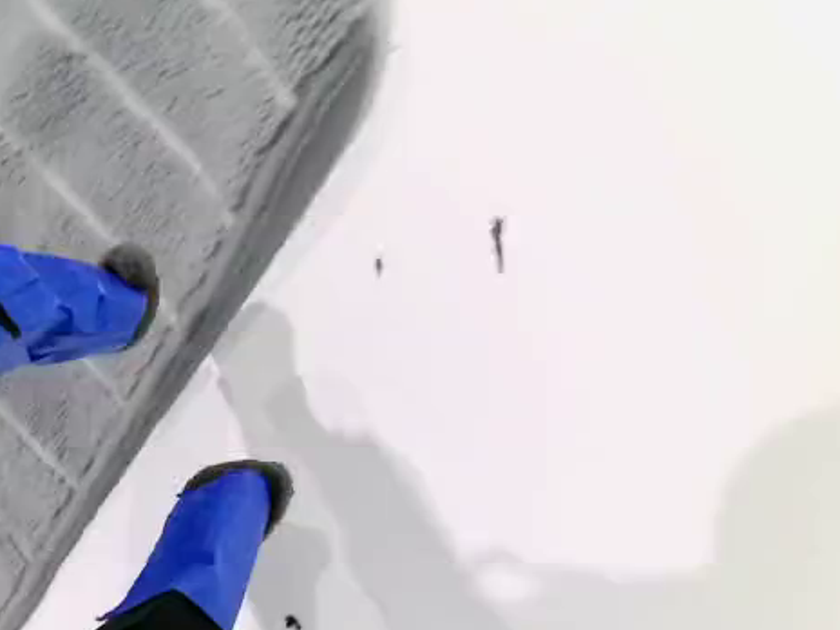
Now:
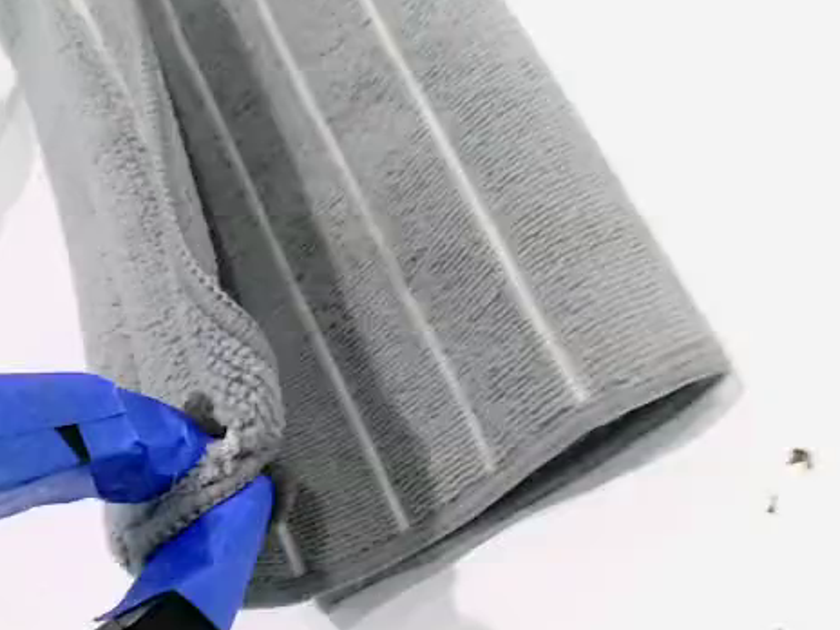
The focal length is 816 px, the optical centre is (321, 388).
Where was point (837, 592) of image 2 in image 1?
out of view
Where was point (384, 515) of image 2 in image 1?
out of view
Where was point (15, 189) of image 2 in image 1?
out of view
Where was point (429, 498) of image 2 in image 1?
out of view
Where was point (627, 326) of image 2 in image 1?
hidden
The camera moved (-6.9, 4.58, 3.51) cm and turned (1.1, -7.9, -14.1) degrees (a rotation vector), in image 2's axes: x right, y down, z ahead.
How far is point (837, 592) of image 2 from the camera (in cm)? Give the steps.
In image 1: out of view, so can't triangulate
Estimated depth ≈ 13.9 cm
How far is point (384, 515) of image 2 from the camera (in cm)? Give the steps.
In image 1: out of view, so can't triangulate
Estimated depth ≈ 15.8 cm
